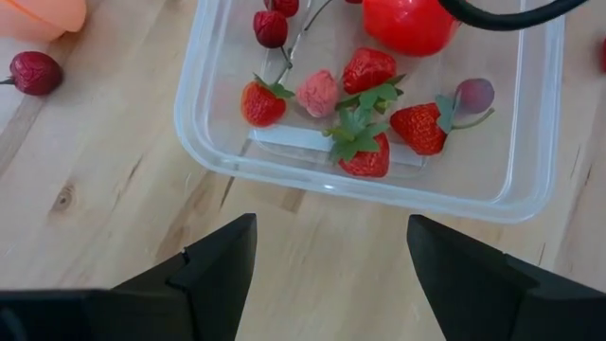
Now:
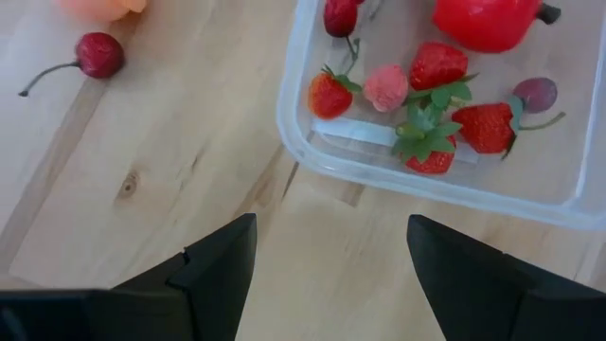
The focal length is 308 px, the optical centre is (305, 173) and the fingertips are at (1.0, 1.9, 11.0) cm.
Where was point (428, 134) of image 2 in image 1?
[358, 135]
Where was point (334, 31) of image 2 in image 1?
[265, 42]
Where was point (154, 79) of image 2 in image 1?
[92, 94]
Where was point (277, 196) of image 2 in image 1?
[215, 204]
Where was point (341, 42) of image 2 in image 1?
[277, 53]
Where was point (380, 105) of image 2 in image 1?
[312, 110]
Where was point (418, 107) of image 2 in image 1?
[349, 110]
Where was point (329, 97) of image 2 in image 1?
[258, 104]
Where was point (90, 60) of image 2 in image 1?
[23, 77]
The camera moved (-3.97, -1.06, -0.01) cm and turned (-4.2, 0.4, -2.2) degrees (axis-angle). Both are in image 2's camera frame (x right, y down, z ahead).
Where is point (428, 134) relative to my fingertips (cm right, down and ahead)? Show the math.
Match in image 1: (358, 135)
Lens distortion: small
Without the rotation = (358, 135) rotated by (4.2, -0.4, 2.2) degrees = (358, 114)
Disparity in x = 358 − 428 = -70 px
Pixels from centre = 358 − 305 = 53 px
Depth = (focal length × move right − pixels from centre × move ahead) / disparity = (308 × (-3.97) − 53 × (-0.01)) / (-70) = (-1222.76 − (-0.53)) / (-70) = -1222.23 / (-70) = 17.5 cm
Right of the camera = (x − centre x) × depth / focal length = (428 − 305) × 17.5 / 308 = 7.0 cm
Down from the camera = (y − centre y) × depth / focal length = (134 − 173) × 17.5 / 308 = -2.2 cm
Offset = (right, down, depth) − fingertips = (7.0, -2.2, 17.5) − (1.0, 1.9, 11.0) = (6.0, -4.1, 6.5) cm
Would the fingertips close on that exact spot? no
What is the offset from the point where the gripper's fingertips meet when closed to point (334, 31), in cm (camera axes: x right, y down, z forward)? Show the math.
Match in image 1: (265, 42)
Lens distortion: small
Without the rotation = (265, 42) rotated by (4.2, -0.4, 2.2) degrees = (267, 13)
Disparity in x = 267 − 334 = -67 px
Pixels from centre = 267 − 305 = -38 px
Depth = (focal length × move right − pixels from centre × move ahead) / disparity = (308 × (-3.97) − (-38) × (-0.01)) / (-67) = (-1222.76 − 0.38) / (-67) = -1223.14 / (-67) = 18.3 cm
Right of the camera = (x − centre x) × depth / focal length = (334 − 305) × 18.3 / 308 = 1.7 cm
Down from the camera = (y − centre y) × depth / focal length = (31 − 173) × 18.3 / 308 = -8.4 cm
Offset = (right, down, depth) − fingertips = (1.7, -8.4, 18.3) − (1.0, 1.9, 11.0) = (0.7, -10.3, 7.3) cm
Would the fingertips close on that exact spot? no
